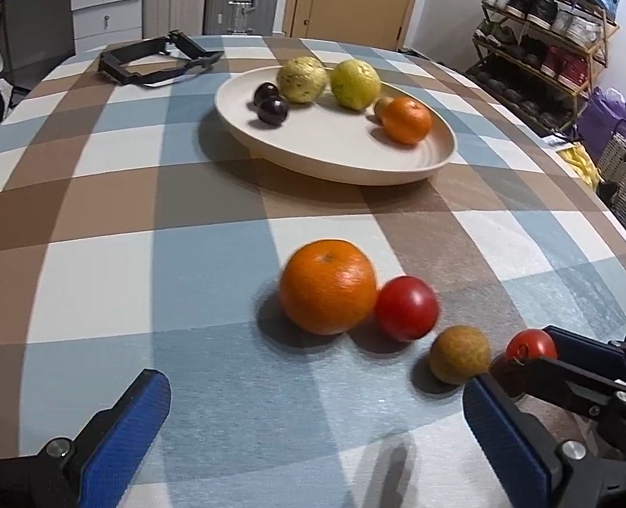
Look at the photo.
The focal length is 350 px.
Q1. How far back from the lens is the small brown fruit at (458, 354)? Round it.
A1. About 0.16 m.

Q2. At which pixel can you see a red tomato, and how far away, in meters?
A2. (406, 307), 0.17 m

